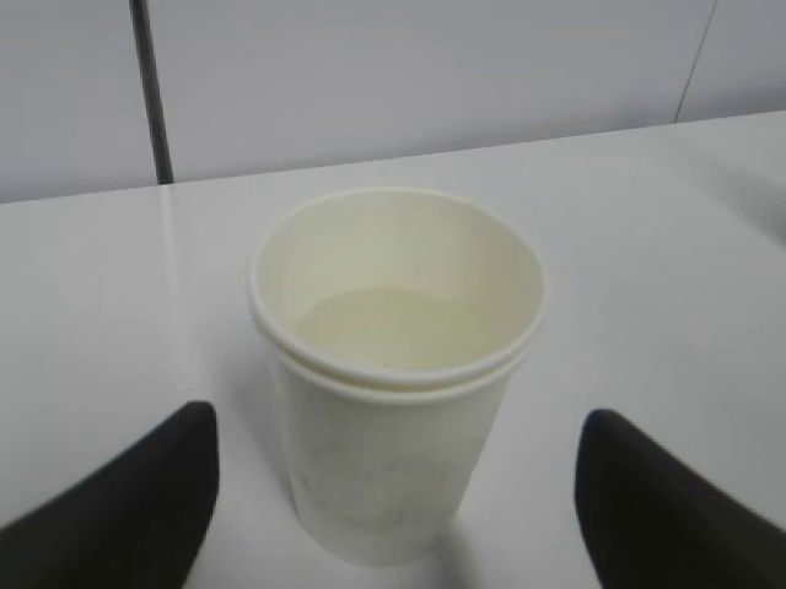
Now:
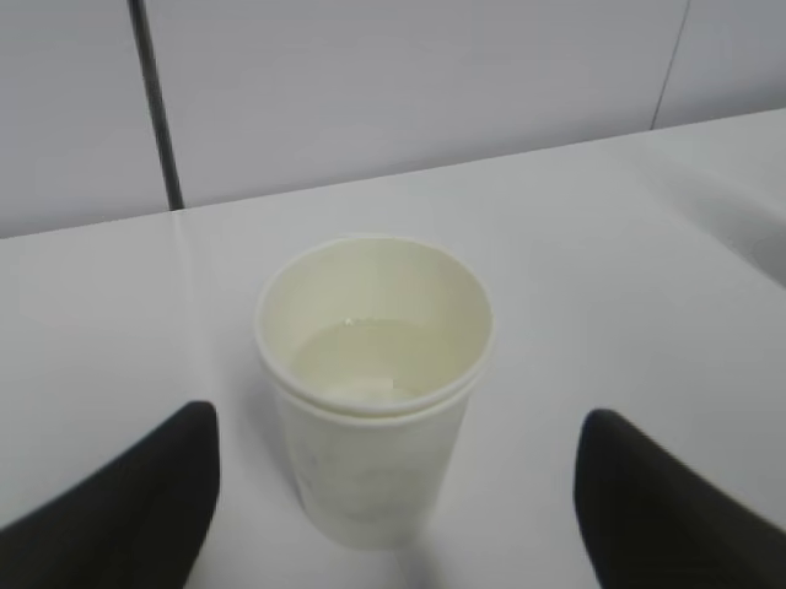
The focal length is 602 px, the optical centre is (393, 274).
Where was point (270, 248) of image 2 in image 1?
[267, 227]
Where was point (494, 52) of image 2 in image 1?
[513, 29]
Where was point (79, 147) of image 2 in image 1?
[59, 110]
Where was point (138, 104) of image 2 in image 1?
[125, 65]
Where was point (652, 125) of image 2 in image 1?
[676, 118]
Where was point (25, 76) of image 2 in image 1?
[1, 26]
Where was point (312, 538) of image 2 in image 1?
[308, 549]
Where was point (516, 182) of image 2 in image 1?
[533, 170]
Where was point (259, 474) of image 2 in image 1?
[247, 472]
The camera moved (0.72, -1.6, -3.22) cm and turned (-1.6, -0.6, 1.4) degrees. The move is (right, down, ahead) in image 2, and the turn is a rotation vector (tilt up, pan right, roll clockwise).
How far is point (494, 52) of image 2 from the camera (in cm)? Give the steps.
Same point in image 1: (513, 29)
Lens distortion: small
Without the rotation = (513, 29) rotated by (1.6, 0.6, -1.4) degrees = (515, 6)
Parallax in y = 6 - 52 = -46 px
Pixels from centre = 6 - 274 = -268 px
Depth = (focal length × move down - pixels from centre × move ahead) / parallax = (602 × (-1.6) - (-268) × (-3.22)) / (-46) = (-963.2 - 862.96) / (-46) = -1826.16 / (-46) = 39.7 cm
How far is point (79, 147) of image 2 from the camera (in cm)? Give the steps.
Same point in image 1: (59, 110)
Lens distortion: small
Without the rotation = (59, 110) rotated by (1.6, 0.6, -1.4) degrees = (61, 101)
Parallax in y = 101 - 147 = -46 px
Pixels from centre = 101 - 274 = -173 px
Depth = (focal length × move down - pixels from centre × move ahead) / parallax = (602 × (-1.6) - (-173) × (-3.22)) / (-46) = (-963.2 - 557.06) / (-46) = -1520.26 / (-46) = 33.0 cm
